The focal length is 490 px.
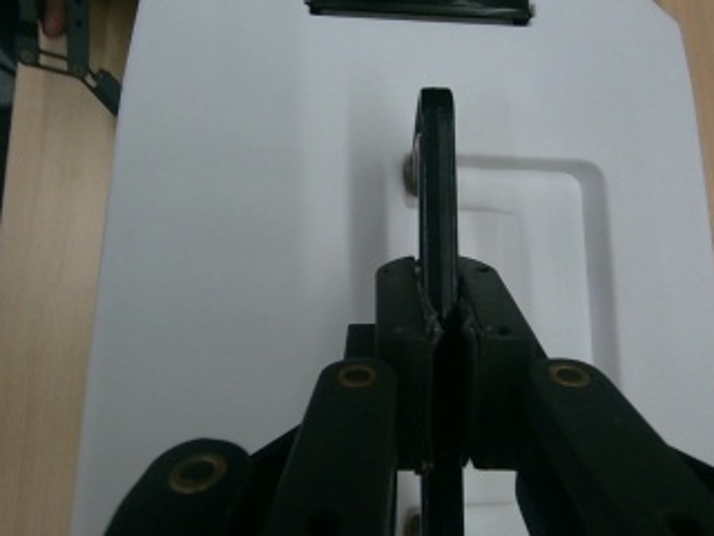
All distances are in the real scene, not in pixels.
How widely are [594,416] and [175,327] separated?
0.099 meters

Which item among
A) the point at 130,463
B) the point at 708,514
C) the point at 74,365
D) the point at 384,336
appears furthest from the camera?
the point at 74,365

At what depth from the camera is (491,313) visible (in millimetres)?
81

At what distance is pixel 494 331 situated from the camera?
76mm

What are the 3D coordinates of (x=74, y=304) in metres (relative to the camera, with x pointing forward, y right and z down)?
(0.295, -0.165, 0.022)

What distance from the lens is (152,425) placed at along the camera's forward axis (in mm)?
116

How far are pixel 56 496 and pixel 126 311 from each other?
0.722ft

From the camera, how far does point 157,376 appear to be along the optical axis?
0.393 ft

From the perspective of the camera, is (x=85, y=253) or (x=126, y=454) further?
(x=85, y=253)

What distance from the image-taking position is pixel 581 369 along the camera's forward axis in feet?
0.230

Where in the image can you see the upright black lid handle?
(436, 190)

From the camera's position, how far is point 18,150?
0.312m

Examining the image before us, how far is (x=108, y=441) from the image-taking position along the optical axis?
11.4 cm

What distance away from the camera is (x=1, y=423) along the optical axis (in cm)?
28.3

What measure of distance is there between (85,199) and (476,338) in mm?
300

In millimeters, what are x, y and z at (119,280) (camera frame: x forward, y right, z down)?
(125, -59, 3)

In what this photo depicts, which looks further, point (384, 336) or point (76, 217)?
point (76, 217)

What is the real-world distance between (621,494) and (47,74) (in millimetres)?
382
